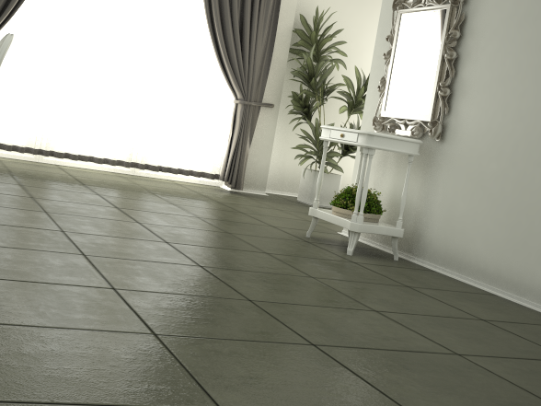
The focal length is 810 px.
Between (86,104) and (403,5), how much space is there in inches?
131

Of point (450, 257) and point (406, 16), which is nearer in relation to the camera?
point (450, 257)

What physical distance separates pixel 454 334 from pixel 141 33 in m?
5.33

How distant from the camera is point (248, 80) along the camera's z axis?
8185 millimetres

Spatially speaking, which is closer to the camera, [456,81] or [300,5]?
[456,81]

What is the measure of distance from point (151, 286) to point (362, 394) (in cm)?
119

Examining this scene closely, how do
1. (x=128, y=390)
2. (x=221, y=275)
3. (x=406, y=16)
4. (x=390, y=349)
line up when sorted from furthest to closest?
(x=406, y=16), (x=221, y=275), (x=390, y=349), (x=128, y=390)

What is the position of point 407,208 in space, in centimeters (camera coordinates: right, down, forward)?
(93, 3, 569)

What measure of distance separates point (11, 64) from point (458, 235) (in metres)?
4.49

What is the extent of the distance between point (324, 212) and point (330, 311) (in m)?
2.21

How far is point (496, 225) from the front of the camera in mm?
4869

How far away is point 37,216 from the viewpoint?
181 inches

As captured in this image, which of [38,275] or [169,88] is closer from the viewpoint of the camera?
[38,275]

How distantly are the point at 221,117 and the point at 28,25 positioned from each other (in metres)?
2.15

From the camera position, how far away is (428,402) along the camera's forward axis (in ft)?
8.22

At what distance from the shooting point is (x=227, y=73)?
8.09m

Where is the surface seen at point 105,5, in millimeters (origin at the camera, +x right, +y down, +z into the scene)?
(-1595, -1912, 7652)

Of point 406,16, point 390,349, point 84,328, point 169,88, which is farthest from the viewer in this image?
point 169,88

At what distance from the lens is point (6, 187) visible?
5.64 m

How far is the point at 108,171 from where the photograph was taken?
325 inches

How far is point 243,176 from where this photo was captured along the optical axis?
8.40 metres

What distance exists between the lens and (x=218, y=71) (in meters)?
8.23

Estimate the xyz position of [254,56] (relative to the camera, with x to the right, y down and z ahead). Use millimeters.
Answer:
(-162, -1489, 8200)
